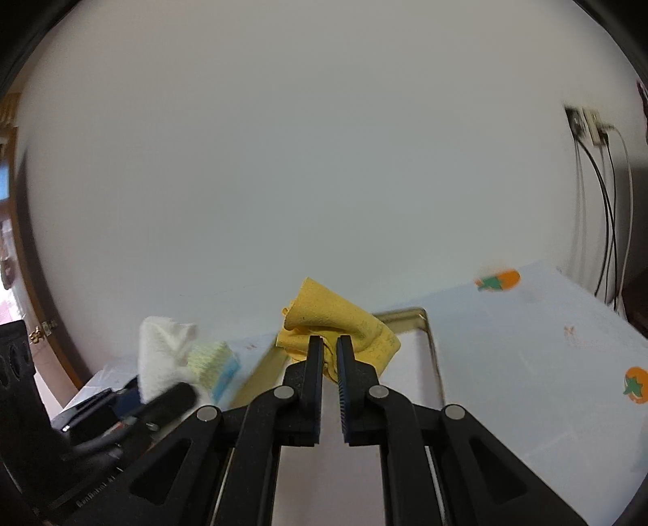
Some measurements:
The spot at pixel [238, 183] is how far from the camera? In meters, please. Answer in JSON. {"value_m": 0.337}
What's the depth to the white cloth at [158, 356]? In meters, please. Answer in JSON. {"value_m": 0.131}
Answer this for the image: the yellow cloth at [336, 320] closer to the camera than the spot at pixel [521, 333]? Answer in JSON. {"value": true}
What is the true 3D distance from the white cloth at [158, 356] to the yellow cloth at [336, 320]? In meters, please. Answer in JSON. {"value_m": 0.119}
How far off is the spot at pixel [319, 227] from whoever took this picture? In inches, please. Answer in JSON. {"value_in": 14.1}
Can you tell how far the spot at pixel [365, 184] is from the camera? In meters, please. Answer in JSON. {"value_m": 0.328}
